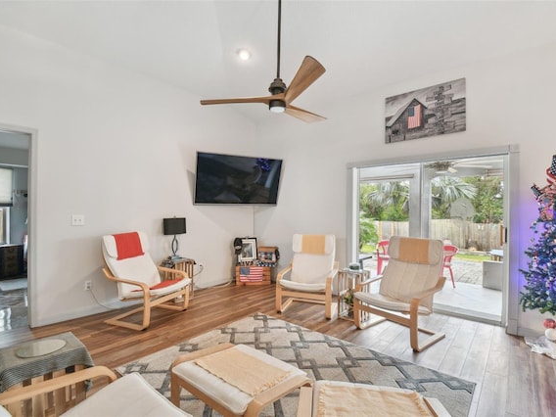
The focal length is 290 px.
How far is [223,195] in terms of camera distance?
5.09 meters

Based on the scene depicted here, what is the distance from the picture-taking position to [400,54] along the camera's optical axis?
11.9 feet

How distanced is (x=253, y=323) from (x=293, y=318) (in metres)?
0.53

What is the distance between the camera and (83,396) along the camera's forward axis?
1728 mm

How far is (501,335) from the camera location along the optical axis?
3171 millimetres

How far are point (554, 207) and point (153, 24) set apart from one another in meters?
4.70

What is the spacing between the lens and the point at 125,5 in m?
3.16

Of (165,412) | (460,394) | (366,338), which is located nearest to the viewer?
(165,412)

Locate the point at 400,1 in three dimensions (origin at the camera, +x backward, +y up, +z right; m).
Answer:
(-2.98, 2.12, 1.26)

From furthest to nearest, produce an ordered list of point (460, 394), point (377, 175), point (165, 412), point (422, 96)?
point (377, 175) → point (422, 96) → point (460, 394) → point (165, 412)

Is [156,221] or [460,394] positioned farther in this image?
[156,221]

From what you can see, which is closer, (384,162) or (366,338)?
(366,338)

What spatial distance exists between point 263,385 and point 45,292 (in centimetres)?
321

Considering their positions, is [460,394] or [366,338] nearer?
[460,394]

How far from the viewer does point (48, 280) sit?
3437 mm

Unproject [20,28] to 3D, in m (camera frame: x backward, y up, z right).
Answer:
(-3.19, 1.97, -2.82)

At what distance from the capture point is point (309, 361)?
2597 millimetres

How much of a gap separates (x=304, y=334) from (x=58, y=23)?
14.2 ft

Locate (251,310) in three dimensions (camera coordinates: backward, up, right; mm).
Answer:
(-3904, -1371, -359)

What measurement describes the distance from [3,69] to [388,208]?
5172 mm

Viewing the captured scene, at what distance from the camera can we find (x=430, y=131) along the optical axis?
3833 millimetres

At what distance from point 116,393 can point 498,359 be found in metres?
3.09

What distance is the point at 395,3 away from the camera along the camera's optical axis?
3.01 meters
